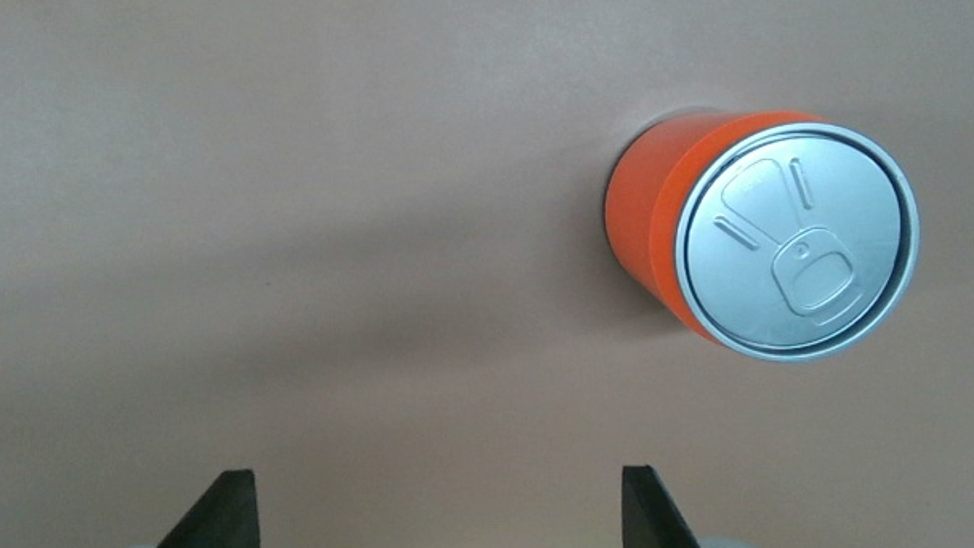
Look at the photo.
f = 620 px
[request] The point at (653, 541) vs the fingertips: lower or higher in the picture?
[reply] lower
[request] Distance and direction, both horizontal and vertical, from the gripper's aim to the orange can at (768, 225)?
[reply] 0.205 metres right; 0.048 metres up
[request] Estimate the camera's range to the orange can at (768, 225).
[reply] 0.413 metres
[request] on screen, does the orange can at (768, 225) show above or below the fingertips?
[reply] above
